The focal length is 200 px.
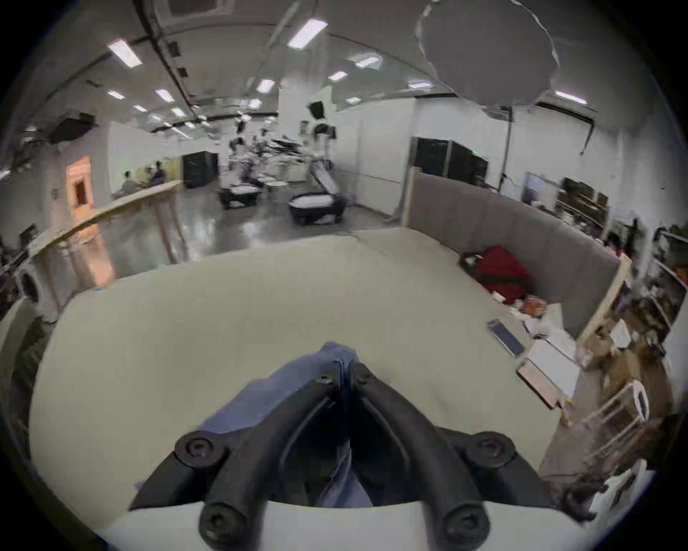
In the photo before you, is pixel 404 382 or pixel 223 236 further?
pixel 223 236

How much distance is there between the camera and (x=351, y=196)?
3.40 metres

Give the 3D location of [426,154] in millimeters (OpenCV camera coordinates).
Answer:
(1691, -2518, 3513)

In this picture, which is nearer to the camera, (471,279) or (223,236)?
(471,279)

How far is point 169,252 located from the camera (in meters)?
1.23

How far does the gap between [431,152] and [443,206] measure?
350.9 cm

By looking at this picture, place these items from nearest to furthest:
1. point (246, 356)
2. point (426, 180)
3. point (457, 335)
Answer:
point (246, 356), point (457, 335), point (426, 180)

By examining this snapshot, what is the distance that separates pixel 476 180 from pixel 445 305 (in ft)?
15.89

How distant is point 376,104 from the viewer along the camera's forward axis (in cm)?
227.7

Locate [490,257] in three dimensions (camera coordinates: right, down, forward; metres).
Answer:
(0.575, -0.075, 0.672)

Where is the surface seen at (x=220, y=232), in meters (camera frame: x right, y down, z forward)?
(-1.546, -0.544, 2.224)

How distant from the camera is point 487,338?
1.533 ft

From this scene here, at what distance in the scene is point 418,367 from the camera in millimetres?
396

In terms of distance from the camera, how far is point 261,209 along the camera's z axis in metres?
3.11

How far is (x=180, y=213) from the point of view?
10.457ft

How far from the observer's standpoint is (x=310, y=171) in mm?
2237

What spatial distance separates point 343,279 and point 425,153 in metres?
4.17

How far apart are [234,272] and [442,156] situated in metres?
4.13

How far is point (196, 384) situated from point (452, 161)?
450.7 cm

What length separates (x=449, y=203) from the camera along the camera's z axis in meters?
0.88

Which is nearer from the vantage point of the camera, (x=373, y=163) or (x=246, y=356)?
(x=246, y=356)

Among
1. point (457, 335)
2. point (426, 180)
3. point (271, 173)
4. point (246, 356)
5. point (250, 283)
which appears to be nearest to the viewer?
point (246, 356)

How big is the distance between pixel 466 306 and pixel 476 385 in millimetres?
293
